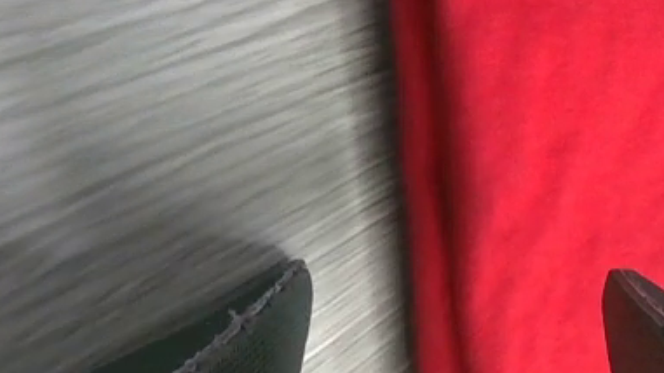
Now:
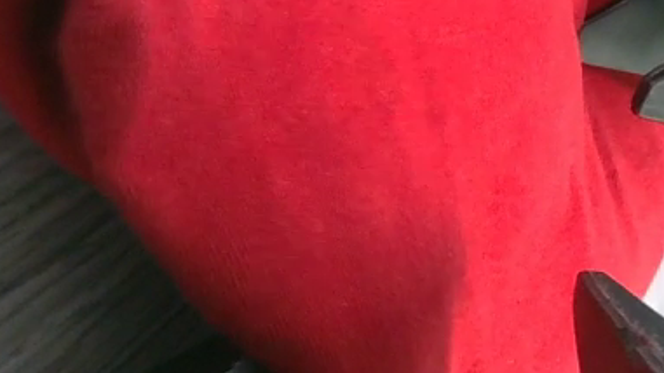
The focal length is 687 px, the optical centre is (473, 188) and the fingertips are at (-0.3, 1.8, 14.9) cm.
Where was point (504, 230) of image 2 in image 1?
[636, 147]
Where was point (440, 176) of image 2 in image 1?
[602, 82]
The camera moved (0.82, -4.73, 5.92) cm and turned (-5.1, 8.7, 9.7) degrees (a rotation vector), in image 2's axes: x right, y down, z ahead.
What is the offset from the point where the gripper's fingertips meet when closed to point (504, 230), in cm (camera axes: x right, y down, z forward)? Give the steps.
In image 1: (636, 147)
Lens distortion: small
Corrected for the turn = (636, 147) rotated by (5.1, -8.7, -9.7) degrees = (516, 69)
Shift in y = 69 − 230 = -161 px
Pixels from centre = 69 − 188 = -119 px
Depth = (focal length × move down − pixels from centre × move ahead) ÷ shift = (687 × (-4.73) − (-119) × 5.92) ÷ (-161) = (-3249.51 − (-704.48)) ÷ (-161) = -2545.03 ÷ (-161) = 15.8 cm
Right of the camera = (x − centre x) × depth ÷ focal length = (504 − 473) × 15.8 ÷ 687 = 0.7 cm
Down from the camera = (y − centre y) × depth ÷ focal length = (230 − 188) × 15.8 ÷ 687 = 1.0 cm
From the fingertips = (right, down, depth) − fingertips = (0.7, 1.0, 15.8) − (-0.3, 1.8, 14.9) = (1.0, -0.8, 0.9) cm
Would the fingertips close on that exact spot? maybe
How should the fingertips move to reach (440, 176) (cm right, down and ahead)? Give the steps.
In image 1: (602, 82)
Lens distortion: small
Corrected for the turn = (602, 82) rotated by (5.1, -8.7, -9.7) degrees = (473, 9)
Shift in y = 9 − 176 = -167 px
Pixels from centre = 9 − 188 = -179 px
Depth = (focal length × move down − pixels from centre × move ahead) ÷ shift = (687 × (-4.73) − (-179) × 5.92) ÷ (-167) = (-3249.51 − (-1059.68)) ÷ (-167) = -2189.83 ÷ (-167) = 13.1 cm
Right of the camera = (x − centre x) × depth ÷ focal length = (440 − 473) × 13.1 ÷ 687 = -0.6 cm
Down from the camera = (y − centre y) × depth ÷ focal length = (176 − 188) × 13.1 ÷ 687 = -0.2 cm
From the fingertips = (right, down, depth) − fingertips = (-0.6, -0.2, 13.1) − (-0.3, 1.8, 14.9) = (-0.3, -2.0, -1.8) cm
Would the fingertips close on that exact spot? no
